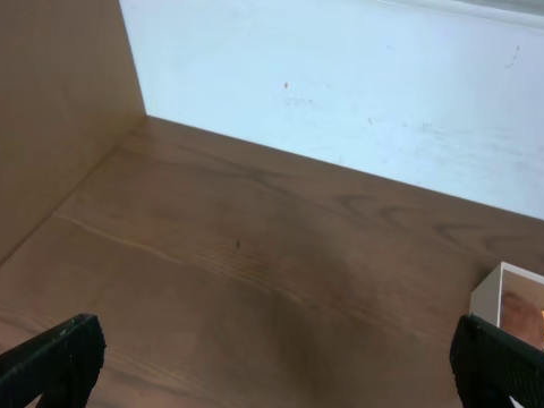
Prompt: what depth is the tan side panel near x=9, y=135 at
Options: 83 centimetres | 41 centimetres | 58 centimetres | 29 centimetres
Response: 58 centimetres

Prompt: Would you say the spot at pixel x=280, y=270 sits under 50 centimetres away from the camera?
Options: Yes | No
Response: No

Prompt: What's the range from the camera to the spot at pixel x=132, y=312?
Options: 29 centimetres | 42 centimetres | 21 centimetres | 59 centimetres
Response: 59 centimetres

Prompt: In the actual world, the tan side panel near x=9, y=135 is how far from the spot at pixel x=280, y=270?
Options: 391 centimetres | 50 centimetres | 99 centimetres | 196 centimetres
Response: 50 centimetres

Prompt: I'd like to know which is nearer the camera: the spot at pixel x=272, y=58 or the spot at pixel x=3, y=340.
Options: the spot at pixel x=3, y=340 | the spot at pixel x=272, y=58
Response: the spot at pixel x=3, y=340

